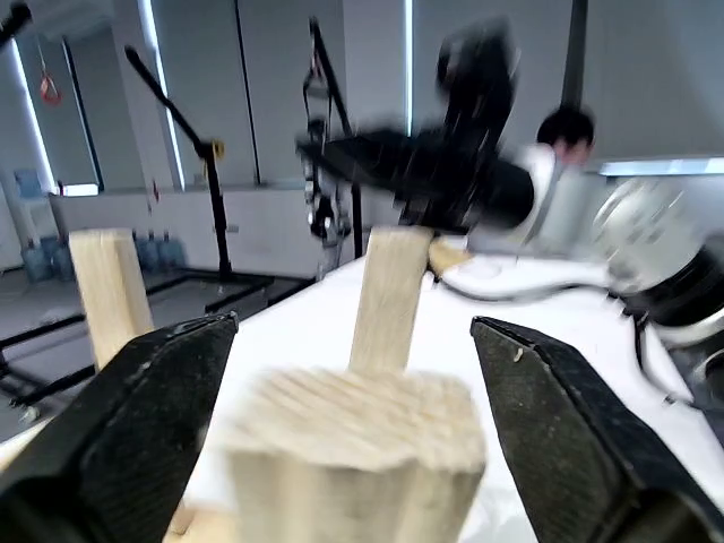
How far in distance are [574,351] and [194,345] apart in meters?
0.08

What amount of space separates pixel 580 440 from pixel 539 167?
0.22 meters

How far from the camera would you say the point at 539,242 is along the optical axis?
239 mm

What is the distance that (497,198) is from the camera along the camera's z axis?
0.22 m

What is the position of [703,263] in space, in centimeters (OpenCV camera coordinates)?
(22.8, -2.2, 22.8)

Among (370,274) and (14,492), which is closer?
(14,492)

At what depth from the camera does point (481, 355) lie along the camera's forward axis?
0.09 meters

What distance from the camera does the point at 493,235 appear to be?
0.782 feet

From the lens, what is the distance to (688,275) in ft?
0.76

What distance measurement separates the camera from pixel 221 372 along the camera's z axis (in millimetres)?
92

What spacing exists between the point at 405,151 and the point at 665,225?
178mm

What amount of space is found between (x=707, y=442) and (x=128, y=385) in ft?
1.67

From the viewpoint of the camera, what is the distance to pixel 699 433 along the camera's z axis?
0.36m

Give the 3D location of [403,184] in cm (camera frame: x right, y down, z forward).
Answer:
(2.4, -6.6, 20.4)

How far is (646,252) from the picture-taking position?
0.751ft

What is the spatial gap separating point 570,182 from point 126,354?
10.11 inches

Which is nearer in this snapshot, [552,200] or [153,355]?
[153,355]

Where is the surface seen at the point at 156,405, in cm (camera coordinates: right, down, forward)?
(-3.7, 2.0, 6.3)

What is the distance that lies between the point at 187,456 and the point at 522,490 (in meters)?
0.07

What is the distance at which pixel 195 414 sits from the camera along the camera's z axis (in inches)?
3.02

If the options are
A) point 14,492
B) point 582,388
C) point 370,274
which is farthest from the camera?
point 370,274

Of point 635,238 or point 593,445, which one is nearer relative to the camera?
point 593,445

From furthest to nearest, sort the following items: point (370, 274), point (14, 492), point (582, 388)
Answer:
point (370, 274) → point (582, 388) → point (14, 492)
